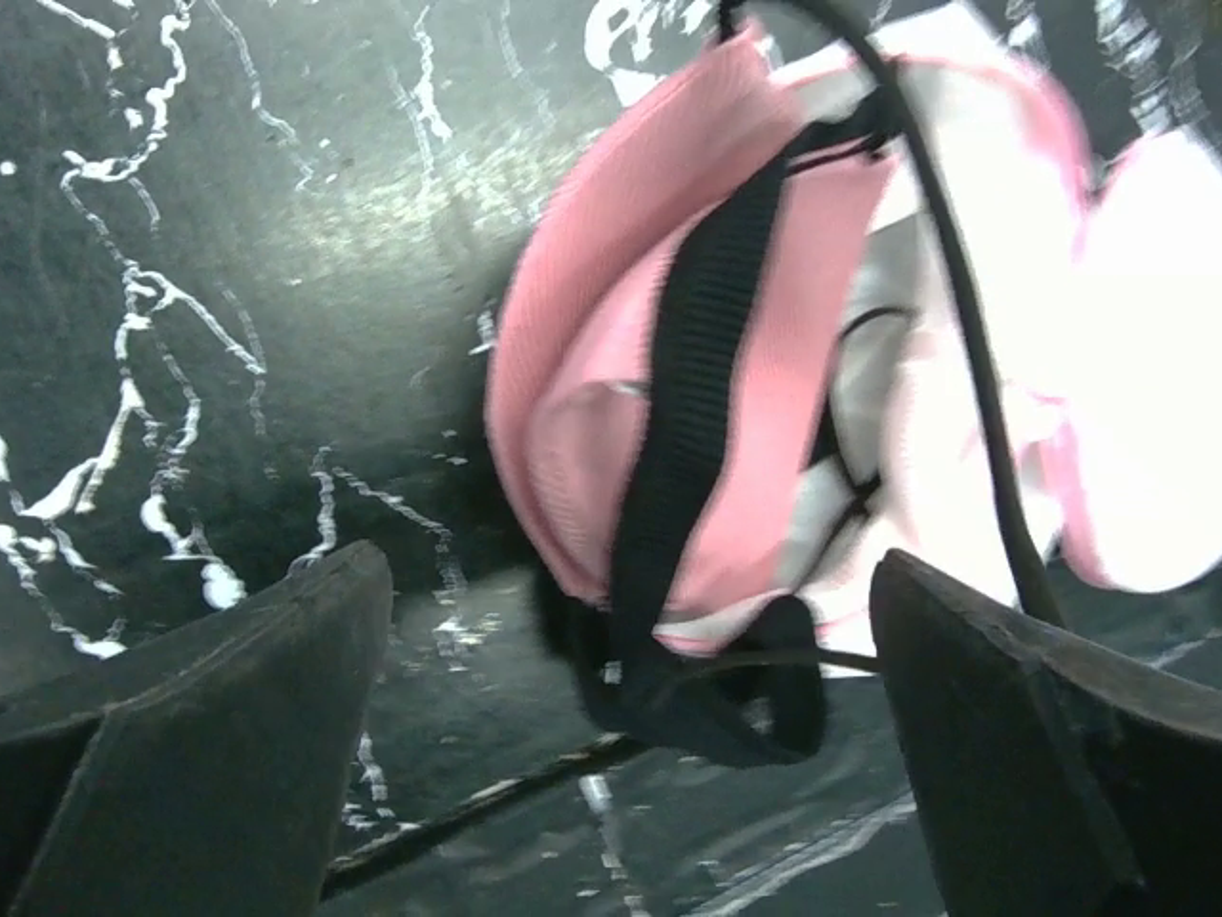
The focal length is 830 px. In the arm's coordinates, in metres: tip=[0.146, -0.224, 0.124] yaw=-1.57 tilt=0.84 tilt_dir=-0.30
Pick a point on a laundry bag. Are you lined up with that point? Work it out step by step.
Laundry bag: pixel (831, 323)
Where the gripper would land, going straight down: (600, 547)
Offset right in the image ≈ 0.082 m
Offset up in the image ≈ 0.052 m
Image right, in the arm's axes = (cos(yaw), sin(yaw)) = (cos(-1.57), sin(-1.57)) = (0.001, -1.000)
Image up, in the arm's axes = (-sin(yaw), cos(yaw)) = (1.000, 0.001)
Move = offset right * image right + offset up * image up = 0.082 * (0.001, -1.000) + 0.052 * (1.000, 0.001) = (0.052, -0.082) m
New position = tip + move = (0.146, -0.224) + (0.052, -0.082) = (0.198, -0.306) m
Distance to move = sqrt(0.052^2 + (-0.082)^2) = 0.097 m
Lined up (within 0.02 m)? 0.097 >= 0.02, so no
